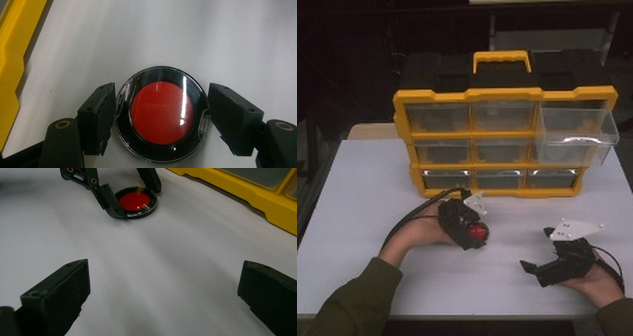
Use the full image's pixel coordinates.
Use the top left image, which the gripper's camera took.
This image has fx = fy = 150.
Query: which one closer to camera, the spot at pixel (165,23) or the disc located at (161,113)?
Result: Between the disc located at (161,113) and the spot at pixel (165,23), the nearer to the camera turns out to be the disc located at (161,113).
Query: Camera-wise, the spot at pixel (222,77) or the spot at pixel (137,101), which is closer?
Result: Of the spot at pixel (222,77) and the spot at pixel (137,101), the one in front from the camera's view is the spot at pixel (137,101).
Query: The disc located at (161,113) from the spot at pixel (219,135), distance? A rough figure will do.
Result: The distance of the disc located at (161,113) from the spot at pixel (219,135) is about 4cm.
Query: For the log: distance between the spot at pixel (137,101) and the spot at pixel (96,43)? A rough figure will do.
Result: The distance separating the spot at pixel (137,101) and the spot at pixel (96,43) is roughly 6cm.
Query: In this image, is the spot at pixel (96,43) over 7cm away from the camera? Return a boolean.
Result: true
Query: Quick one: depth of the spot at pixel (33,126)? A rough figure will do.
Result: The spot at pixel (33,126) has a depth from the camera of 10cm.
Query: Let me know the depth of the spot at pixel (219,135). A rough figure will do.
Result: The spot at pixel (219,135) lies at roughly 10cm from the camera.
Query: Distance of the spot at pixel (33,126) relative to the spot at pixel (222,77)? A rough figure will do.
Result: The Euclidean distance from the spot at pixel (222,77) to the spot at pixel (33,126) measures 14cm.
